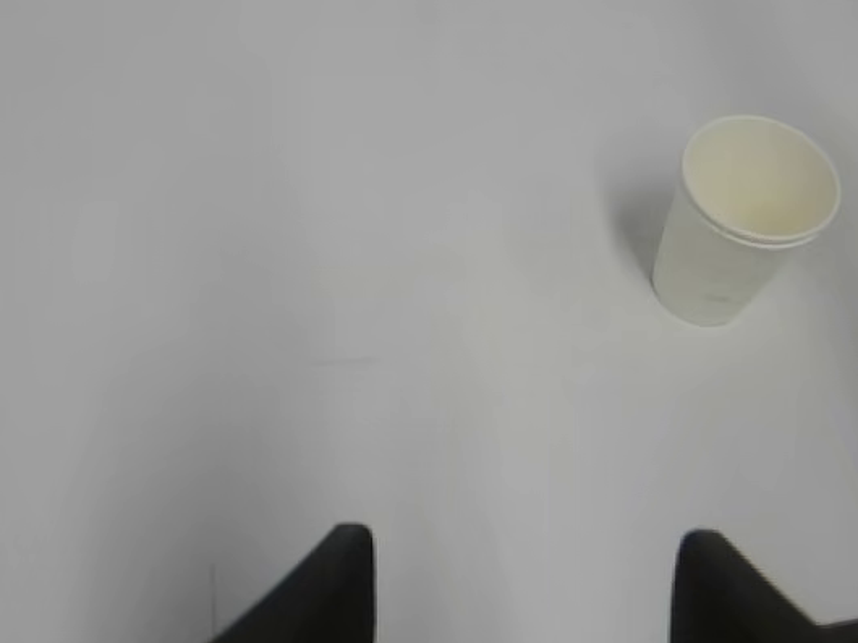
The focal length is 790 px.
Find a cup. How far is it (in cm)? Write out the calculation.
Pixel: (756, 195)
Edge pixels: (654, 286), (806, 135)
Size in pixels = √((806 - 654)² + (286 - 135)²) = 214 px
Actual size ≈ 9.5 cm
Distance = focal length · actual size / size in pixels = 790 · 9.5 / 214 = 35.1 cm
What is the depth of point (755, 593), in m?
0.097
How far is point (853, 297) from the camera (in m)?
0.414
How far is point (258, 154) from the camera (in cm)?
41.2
